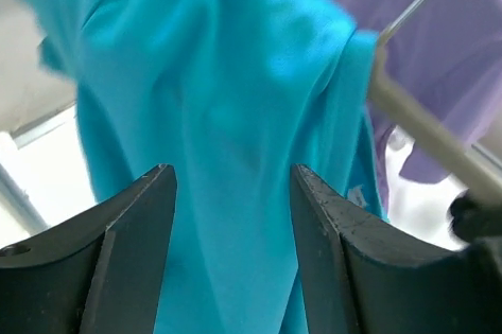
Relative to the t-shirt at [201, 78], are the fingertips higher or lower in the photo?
lower
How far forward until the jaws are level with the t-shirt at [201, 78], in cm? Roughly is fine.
4
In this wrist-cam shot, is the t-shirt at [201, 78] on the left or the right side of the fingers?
left
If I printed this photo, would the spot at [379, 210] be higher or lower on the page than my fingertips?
lower
